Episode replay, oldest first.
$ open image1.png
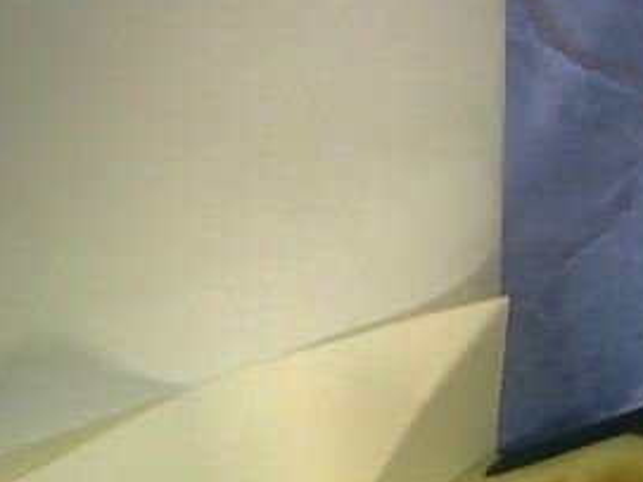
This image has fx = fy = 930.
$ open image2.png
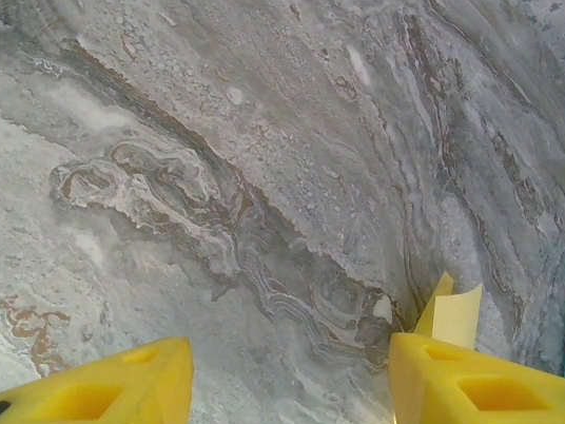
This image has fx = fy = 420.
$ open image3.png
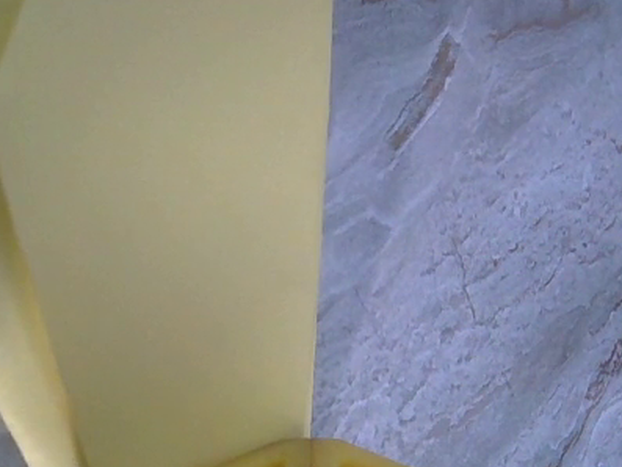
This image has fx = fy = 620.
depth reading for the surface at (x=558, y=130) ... 13.9 centimeters
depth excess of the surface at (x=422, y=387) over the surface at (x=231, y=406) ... 3.6 centimeters
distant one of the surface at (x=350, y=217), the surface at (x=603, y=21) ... The surface at (x=603, y=21)
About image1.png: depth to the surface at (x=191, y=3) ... 11.6 centimeters
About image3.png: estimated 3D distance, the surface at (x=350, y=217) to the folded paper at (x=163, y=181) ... 3.6 centimeters
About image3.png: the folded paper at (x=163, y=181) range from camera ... 6.8 centimeters
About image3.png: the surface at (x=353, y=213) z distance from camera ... 9.6 centimeters
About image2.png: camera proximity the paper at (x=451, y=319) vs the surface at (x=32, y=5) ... The surface at (x=32, y=5)
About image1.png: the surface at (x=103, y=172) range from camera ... 11.4 centimeters
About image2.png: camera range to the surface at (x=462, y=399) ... 6.4 centimeters
